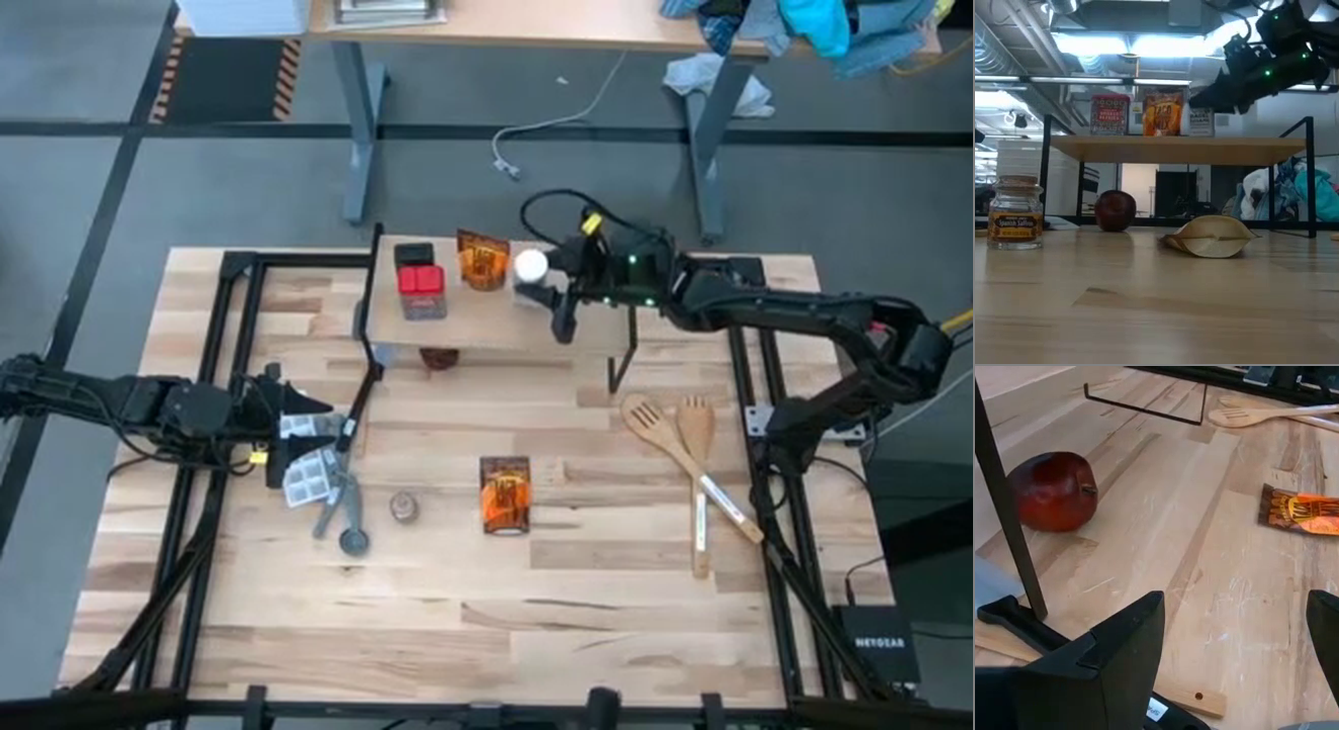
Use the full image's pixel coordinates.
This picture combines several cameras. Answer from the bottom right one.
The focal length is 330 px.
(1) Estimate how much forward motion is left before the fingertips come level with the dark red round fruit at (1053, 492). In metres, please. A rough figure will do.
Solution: Along where the gripper points, the separation between its tips and the dark red round fruit at (1053, 492) is 0.16 m.
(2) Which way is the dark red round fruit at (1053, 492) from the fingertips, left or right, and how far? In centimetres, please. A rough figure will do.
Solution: The off-center distance of the dark red round fruit at (1053, 492) from the gripper centerline is 13 cm to the left.
